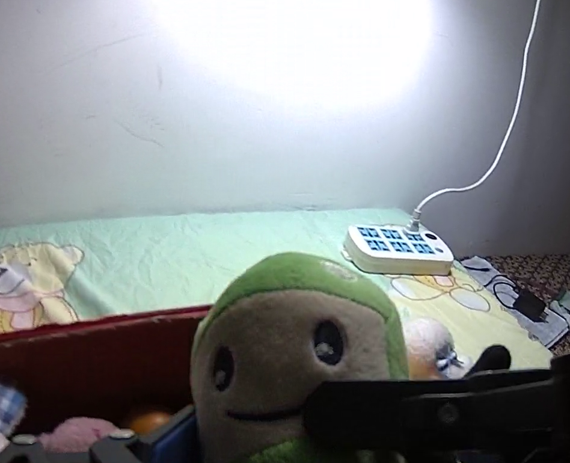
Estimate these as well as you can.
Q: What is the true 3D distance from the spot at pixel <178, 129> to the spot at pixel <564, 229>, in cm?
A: Roughly 115.8 centimetres in a straight line.
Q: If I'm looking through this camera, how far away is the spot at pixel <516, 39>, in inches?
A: The depth is 31.0 inches.
